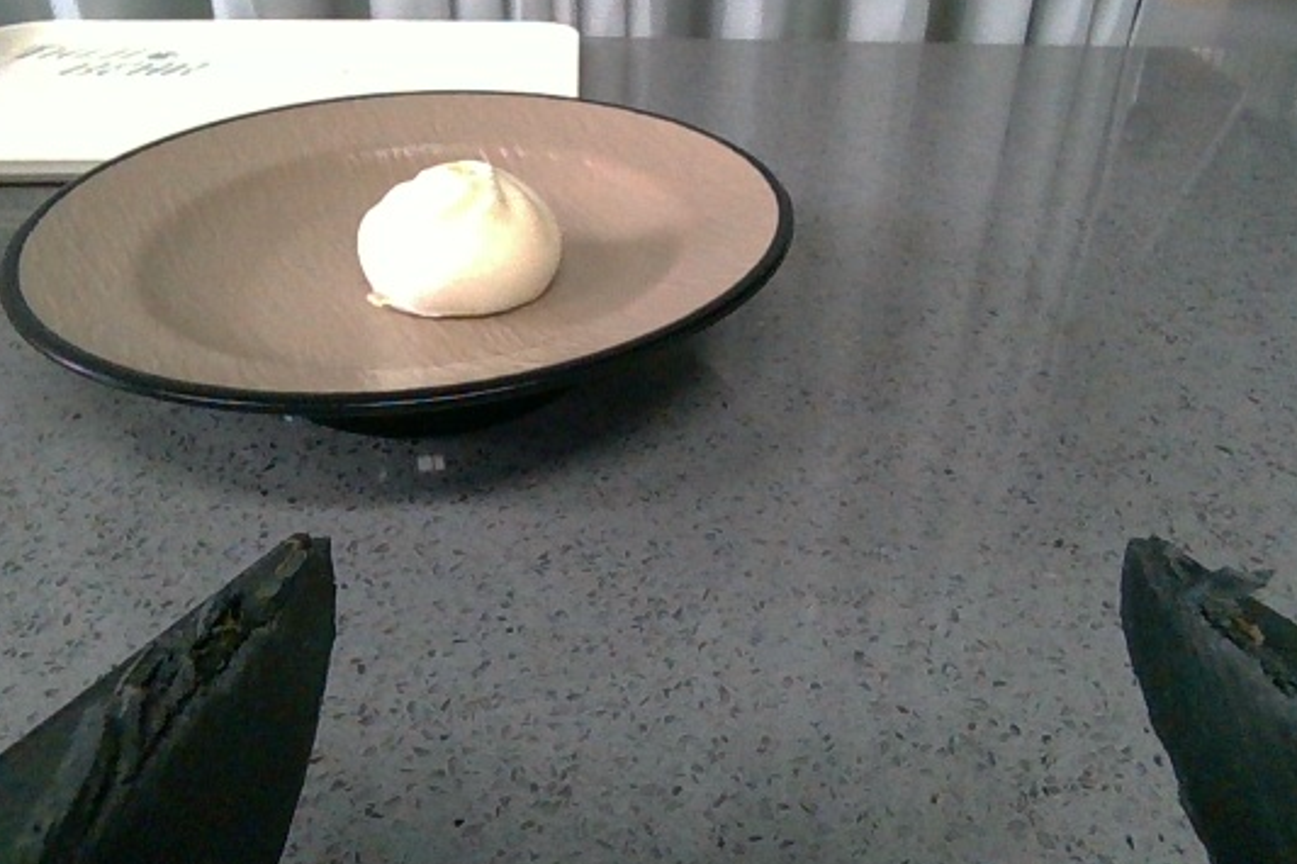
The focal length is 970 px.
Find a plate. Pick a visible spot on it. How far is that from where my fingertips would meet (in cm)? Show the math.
Where the fingertips would meet: at (704, 565), depth: about 10.0 cm
Plate: at (193, 273), depth: about 28.9 cm
Forward = object depth - fingertip depth = 28.9 - 10.0 = 18.9 cm
Right of the fingertips: about -13.8 cm
Down from the fingertips: about -4.5 cm
Total distance = sqrt(forward^2 + right^2 + down^2) = sqrt(18.9^2 + (-13.8)^2 + (-4.5)^2) = 23.8 cm
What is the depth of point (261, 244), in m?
0.32
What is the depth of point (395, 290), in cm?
27.2
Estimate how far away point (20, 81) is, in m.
0.56
